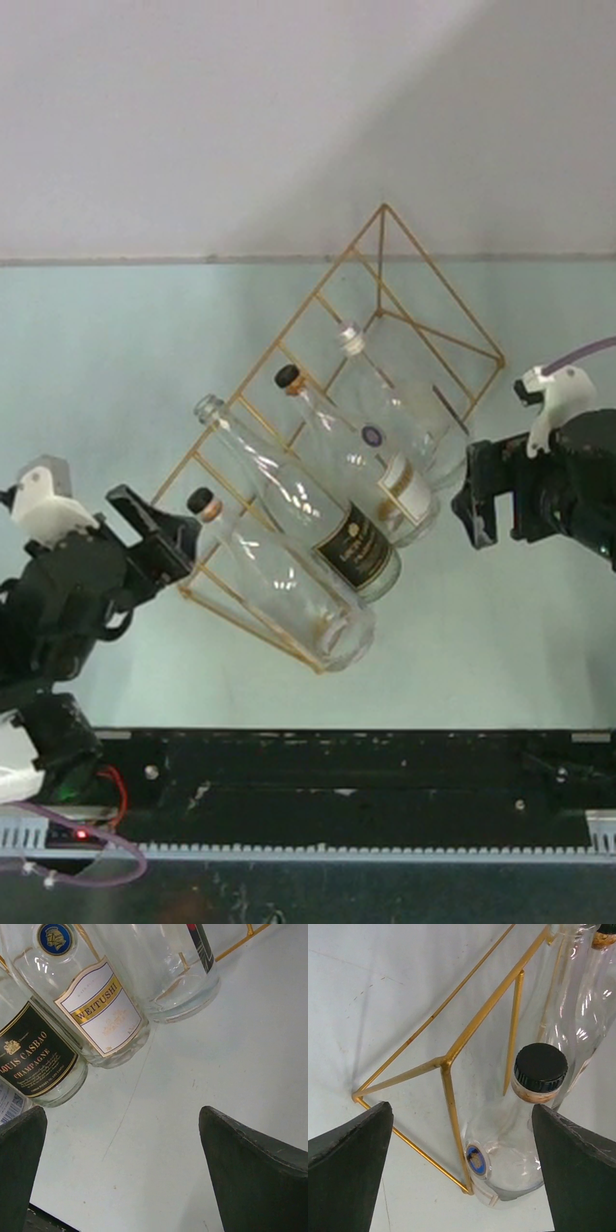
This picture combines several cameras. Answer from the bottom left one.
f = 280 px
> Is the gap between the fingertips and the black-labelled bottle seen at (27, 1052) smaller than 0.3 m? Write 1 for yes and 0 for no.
1
